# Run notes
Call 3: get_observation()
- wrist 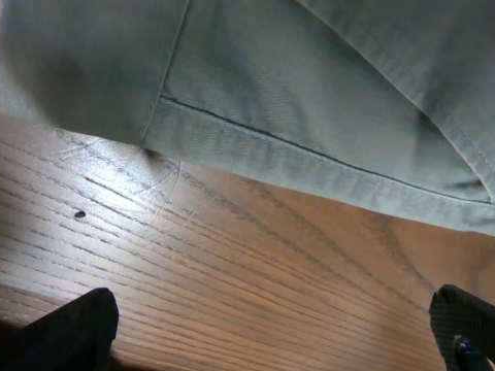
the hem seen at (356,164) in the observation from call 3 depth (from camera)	5.2 inches.
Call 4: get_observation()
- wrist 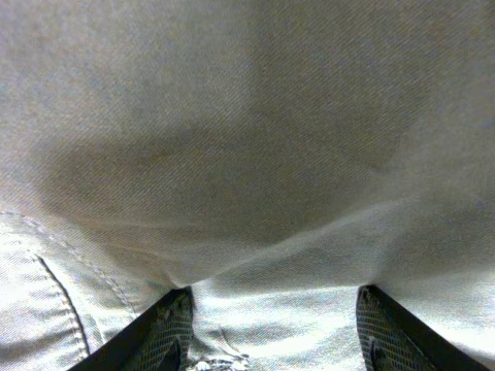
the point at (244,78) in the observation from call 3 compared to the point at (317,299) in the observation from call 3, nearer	The point at (244,78) in the observation from call 3.
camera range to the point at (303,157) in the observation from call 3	5.0 inches.
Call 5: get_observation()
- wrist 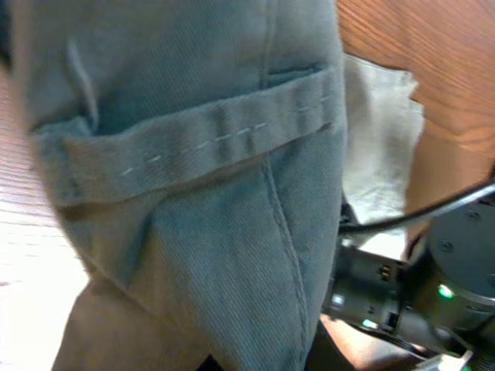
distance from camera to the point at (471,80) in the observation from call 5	18.6 inches.
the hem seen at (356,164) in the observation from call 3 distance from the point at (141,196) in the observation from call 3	3.3 inches.
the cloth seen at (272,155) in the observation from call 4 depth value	3.2 inches.
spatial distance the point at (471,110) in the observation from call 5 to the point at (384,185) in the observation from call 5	8.5 inches.
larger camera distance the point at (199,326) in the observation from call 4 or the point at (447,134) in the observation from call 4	The point at (199,326) in the observation from call 4.
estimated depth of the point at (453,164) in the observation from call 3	5.5 inches.
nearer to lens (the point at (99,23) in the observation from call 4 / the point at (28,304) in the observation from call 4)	The point at (99,23) in the observation from call 4.
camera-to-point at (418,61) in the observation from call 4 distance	2.8 inches.
